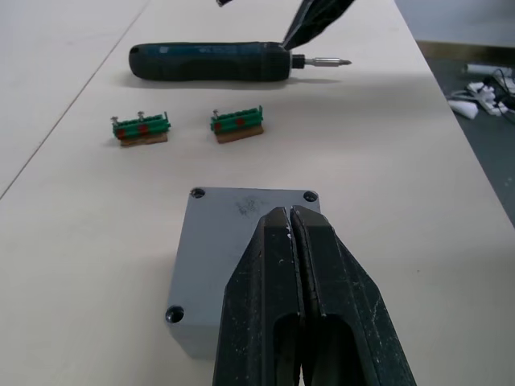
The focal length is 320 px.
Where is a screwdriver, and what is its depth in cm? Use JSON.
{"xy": [253, 60], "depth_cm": 32.8}
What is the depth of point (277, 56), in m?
0.329
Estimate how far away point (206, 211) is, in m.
0.168
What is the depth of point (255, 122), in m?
0.294
